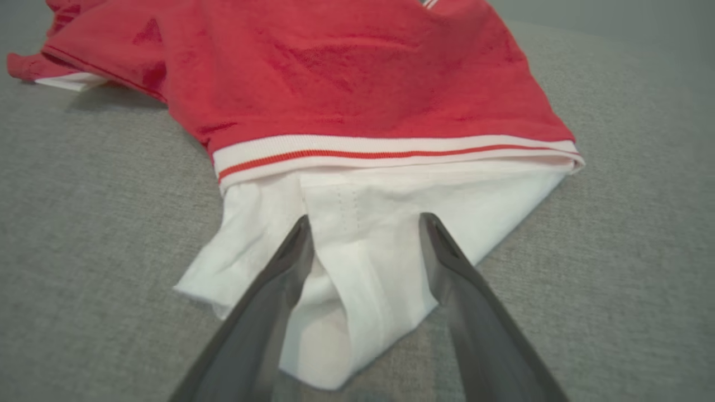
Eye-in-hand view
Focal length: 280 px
Query: What depth would a depth sensor at the camera report for point [465, 311]? Answer in a sentence.
Result: It's about 0.071 m away.
Query: What's the spatial distance between point [465, 311] and point [93, 364]? Tell me briefly.
Result: approx 0.123 m
Query: Find the depth of point [343, 114]. Answer in a sentence.
Result: I'd estimate 0.127 m.
Query: How distant is point [61, 213] from point [346, 45]? Tell me briefly.
Result: Roughly 0.145 m.
Query: what is distance of point [61, 213] to the camera
Answer in a sentence.
Result: Point [61, 213] sits about 0.117 m away.
Query: Hey, which is nearer the camera, point [93, 364] or point [173, 187]? Tell me briefly.
Result: Point [93, 364], by the look of it.
Query: Camera-to-point [314, 218] range? Tell me briefly.
Result: Roughly 0.101 m.
Query: i need the depth for point [346, 45]
Answer in a sentence.
Result: Point [346, 45] sits about 0.116 m away.
